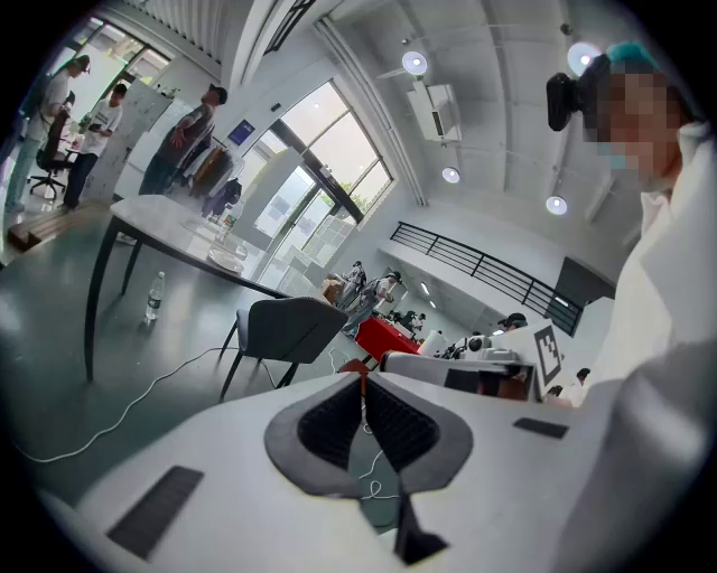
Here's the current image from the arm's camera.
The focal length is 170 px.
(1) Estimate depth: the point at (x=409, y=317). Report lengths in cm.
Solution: Roughly 374 centimetres
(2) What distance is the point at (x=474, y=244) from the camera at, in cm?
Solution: Roughly 432 centimetres
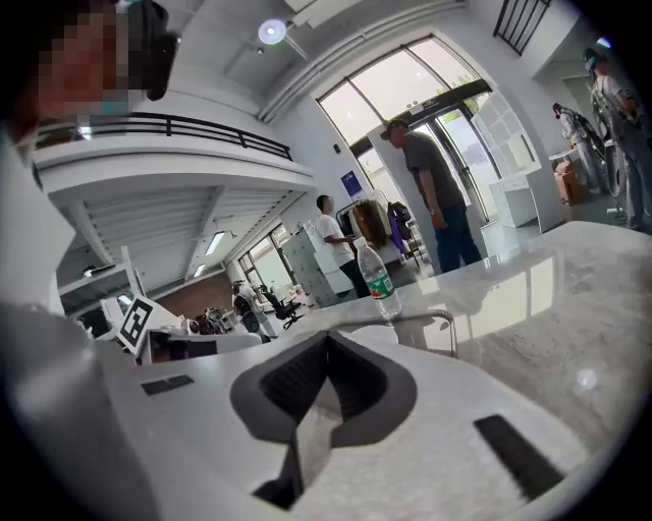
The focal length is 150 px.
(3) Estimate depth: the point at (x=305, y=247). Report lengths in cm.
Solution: Roughly 344 centimetres
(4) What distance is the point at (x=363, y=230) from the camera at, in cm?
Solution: Roughly 258 centimetres
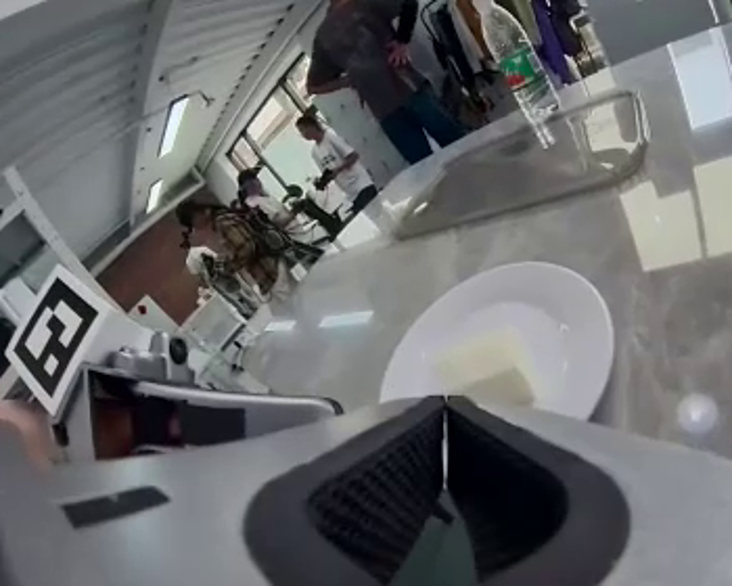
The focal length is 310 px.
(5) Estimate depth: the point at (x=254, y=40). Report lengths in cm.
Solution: Roughly 308 centimetres
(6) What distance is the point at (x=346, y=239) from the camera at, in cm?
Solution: Roughly 66 centimetres
